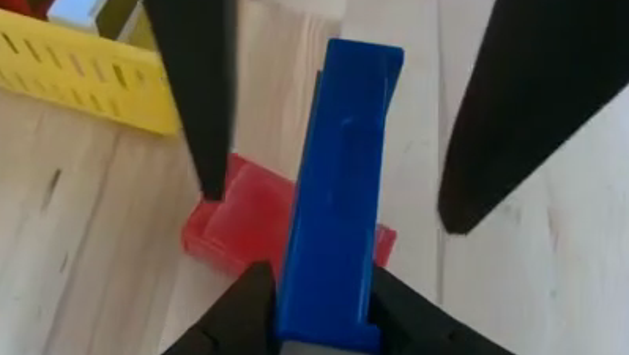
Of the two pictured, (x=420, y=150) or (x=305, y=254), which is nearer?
(x=305, y=254)

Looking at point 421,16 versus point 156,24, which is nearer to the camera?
point 156,24

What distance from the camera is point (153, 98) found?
153 mm

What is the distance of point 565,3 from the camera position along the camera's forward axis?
0.07 metres

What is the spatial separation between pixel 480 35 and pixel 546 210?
0.288 ft

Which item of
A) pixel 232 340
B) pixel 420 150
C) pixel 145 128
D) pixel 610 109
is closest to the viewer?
pixel 232 340

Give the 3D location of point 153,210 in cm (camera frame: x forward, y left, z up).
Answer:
(17.3, 5.6, -1.2)

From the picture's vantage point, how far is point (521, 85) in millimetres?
82

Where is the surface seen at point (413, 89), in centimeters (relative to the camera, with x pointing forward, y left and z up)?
(22.0, -4.1, 3.7)

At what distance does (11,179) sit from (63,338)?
60 millimetres

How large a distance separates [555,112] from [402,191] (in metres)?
0.11

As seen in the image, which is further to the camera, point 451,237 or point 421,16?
point 421,16

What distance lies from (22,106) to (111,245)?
67mm

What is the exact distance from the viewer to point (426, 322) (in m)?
0.08

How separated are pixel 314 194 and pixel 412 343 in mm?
28

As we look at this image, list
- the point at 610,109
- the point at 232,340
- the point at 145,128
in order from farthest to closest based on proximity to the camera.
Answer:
the point at 610,109 > the point at 145,128 > the point at 232,340

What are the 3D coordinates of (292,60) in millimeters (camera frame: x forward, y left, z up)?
(216, 10, 49)

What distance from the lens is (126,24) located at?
0.679 ft

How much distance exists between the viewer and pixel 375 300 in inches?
3.32

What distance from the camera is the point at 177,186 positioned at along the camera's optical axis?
0.588 feet

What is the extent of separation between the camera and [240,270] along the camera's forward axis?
15.7cm

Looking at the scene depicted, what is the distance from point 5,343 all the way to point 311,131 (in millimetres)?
121

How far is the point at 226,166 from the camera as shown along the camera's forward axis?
0.305 ft
